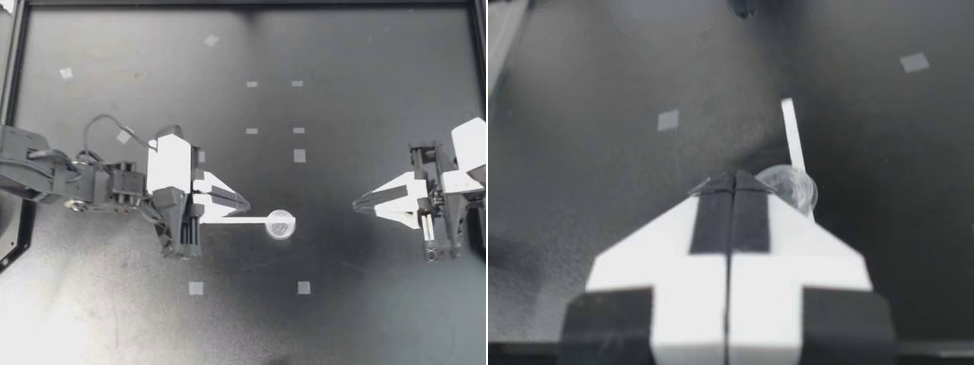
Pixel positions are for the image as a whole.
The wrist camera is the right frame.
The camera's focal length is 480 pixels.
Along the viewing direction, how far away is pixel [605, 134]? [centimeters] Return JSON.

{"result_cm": 44}

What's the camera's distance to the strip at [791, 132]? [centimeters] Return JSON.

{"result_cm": 38}

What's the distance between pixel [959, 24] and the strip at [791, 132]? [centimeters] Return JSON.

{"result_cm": 17}

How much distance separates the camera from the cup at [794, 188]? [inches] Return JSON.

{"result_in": 13}

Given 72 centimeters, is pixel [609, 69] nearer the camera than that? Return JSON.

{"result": true}

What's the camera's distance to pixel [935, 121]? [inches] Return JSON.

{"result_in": 14}

